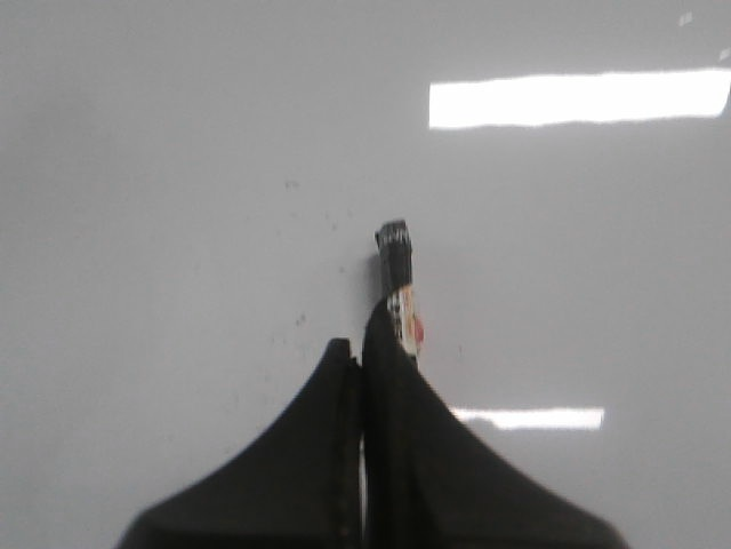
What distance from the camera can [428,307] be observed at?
362mm

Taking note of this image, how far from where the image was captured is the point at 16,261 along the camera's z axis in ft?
1.21

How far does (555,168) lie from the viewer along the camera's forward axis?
0.39m

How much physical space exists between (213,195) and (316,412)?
0.32 meters

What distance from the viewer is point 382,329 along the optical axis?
11.9 cm

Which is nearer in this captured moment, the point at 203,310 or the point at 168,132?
the point at 203,310

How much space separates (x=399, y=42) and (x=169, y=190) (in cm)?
19.9

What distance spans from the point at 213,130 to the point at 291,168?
0.06 meters

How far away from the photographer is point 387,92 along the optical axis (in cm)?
40.9

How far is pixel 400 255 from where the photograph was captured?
0.34 meters

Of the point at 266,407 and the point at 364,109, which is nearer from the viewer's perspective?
the point at 266,407

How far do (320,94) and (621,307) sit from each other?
9.92 inches

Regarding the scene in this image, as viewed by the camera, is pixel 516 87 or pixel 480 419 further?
pixel 516 87

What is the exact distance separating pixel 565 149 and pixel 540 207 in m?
0.05

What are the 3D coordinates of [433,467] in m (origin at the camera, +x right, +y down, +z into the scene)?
(0.009, 0.028, 0.072)

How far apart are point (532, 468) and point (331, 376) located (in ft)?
0.89

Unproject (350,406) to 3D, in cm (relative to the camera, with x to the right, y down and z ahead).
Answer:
(-0.3, 2.9, 10.2)

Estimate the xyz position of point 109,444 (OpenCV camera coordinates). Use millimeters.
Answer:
(-153, 116, 335)

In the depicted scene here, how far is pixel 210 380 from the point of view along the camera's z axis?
346 millimetres

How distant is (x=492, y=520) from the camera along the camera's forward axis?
0.06m

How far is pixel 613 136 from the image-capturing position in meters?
0.40
